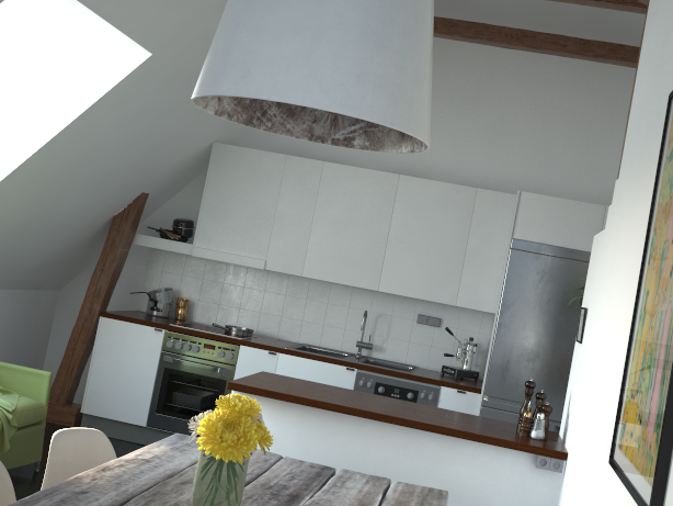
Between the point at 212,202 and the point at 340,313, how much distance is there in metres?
1.36

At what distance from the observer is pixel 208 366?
23.7ft

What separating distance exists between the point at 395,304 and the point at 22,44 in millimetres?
3510

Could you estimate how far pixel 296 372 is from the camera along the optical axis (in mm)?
7171

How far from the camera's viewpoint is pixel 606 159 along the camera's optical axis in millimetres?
7609

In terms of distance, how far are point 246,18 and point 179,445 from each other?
1.87 metres

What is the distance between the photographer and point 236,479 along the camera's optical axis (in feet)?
9.15

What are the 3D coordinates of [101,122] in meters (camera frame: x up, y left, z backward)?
(0.80, 1.44, -5.98)

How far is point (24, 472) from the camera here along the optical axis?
6.02 metres

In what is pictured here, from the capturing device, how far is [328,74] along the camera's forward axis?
8.11 feet

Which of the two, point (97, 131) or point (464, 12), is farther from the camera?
point (464, 12)

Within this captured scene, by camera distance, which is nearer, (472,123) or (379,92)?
(379,92)

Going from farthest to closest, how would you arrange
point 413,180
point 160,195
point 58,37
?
point 160,195, point 413,180, point 58,37

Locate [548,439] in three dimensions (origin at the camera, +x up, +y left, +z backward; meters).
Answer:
(-0.94, -1.07, -4.92)

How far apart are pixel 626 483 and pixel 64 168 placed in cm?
452

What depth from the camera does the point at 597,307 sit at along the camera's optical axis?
4405mm

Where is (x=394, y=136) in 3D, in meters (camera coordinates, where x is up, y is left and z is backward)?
(0.36, -0.18, -3.02)

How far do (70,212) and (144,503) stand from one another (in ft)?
14.3

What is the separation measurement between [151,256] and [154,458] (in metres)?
4.81

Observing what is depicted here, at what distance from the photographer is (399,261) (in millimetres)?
7375

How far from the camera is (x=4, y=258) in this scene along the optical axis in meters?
6.85

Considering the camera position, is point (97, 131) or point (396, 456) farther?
point (97, 131)

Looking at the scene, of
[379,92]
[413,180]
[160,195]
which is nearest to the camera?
[379,92]
